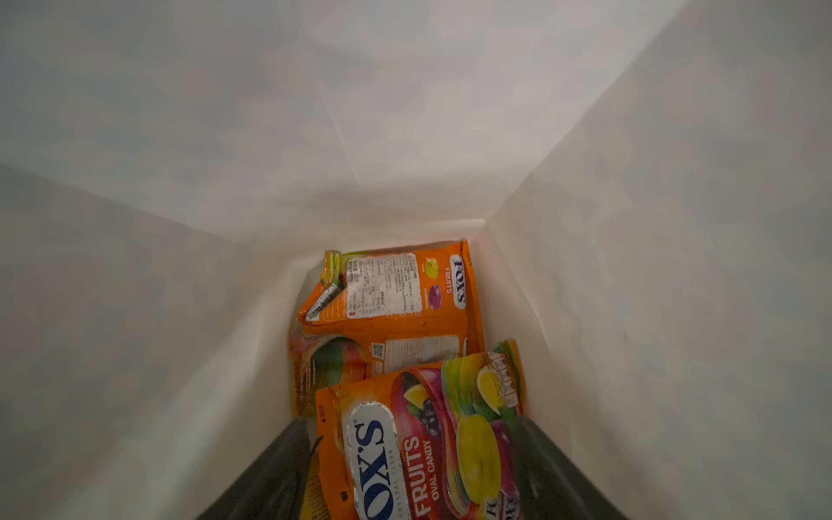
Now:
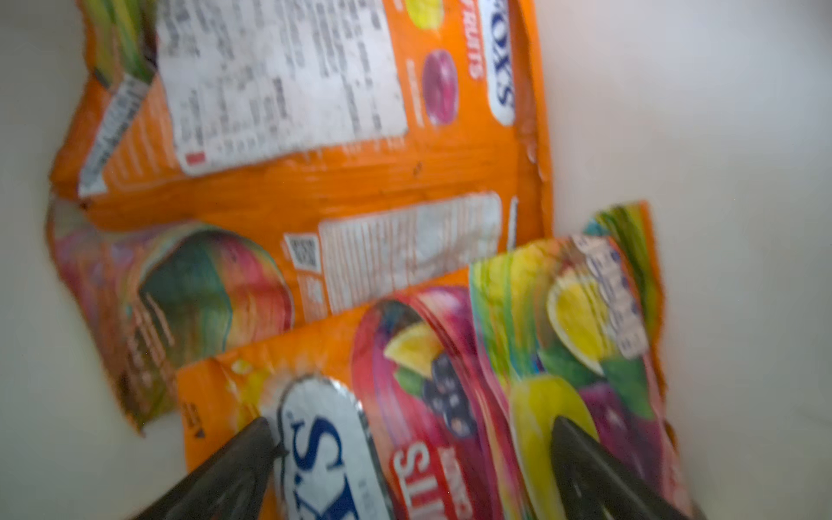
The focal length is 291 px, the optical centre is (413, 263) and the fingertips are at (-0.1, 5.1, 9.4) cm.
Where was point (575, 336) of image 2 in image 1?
[487, 396]
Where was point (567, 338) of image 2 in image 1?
[484, 397]
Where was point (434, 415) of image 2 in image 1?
[422, 425]
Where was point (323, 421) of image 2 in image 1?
[376, 423]
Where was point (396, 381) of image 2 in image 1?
[407, 408]
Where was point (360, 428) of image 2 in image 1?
[392, 427]
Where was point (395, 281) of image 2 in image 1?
[412, 366]
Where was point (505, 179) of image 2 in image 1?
[461, 329]
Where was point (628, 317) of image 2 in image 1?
[509, 389]
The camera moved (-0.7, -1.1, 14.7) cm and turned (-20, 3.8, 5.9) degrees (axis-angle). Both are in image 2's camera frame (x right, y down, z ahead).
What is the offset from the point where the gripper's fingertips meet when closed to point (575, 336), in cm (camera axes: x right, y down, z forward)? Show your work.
In image 1: (487, 396)
Lens distortion: small
With the camera's turn undone = (487, 396) rotated by (20, -3.8, -5.9) degrees = (468, 279)
Shift in x = 468 - 575 = -107 px
Pixels from centre = 468 - 413 = 55 px
Depth = (focal length × move right - pixels from centre × move ahead) / shift = (291 × (-0.7) - 55 × 14.7) / (-107) = (-203.7 - 808.5) / (-107) = -1012.2 / (-107) = 9.5 cm
Right of the camera ≈ 5.3 cm
Down from the camera ≈ 2.2 cm
From the fingertips = (right, down, depth) - fingertips = (5.3, 2.2, 9.5) - (-0.1, 5.1, 9.4) = (5.4, -2.9, 0.1) cm
Is that point where the fingertips would close? no
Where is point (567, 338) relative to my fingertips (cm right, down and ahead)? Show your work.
In image 1: (484, 397)
Lens distortion: small
With the camera's turn undone = (484, 397) rotated by (20, -3.8, -5.9) degrees = (466, 280)
Shift in x = 466 - 567 = -101 px
Pixels from centre = 466 - 413 = 53 px
Depth = (focal length × move right - pixels from centre × move ahead) / shift = (291 × (-0.7) - 53 × 14.7) / (-101) = (-203.7 - 779.1) / (-101) = -982.8 / (-101) = 9.7 cm
Right of the camera = (x - centre x) × depth / focal length = (567 - 413) × 9.7 / 291 = 5.1 cm
Down from the camera = (y - centre y) × depth / focal length = (338 - 263) × 9.7 / 291 = 2.5 cm
From the fingertips = (right, down, depth) - fingertips = (5.1, 2.5, 9.7) - (-0.1, 5.1, 9.4) = (5.2, -2.6, 0.3) cm
Is that point where the fingertips would close? no
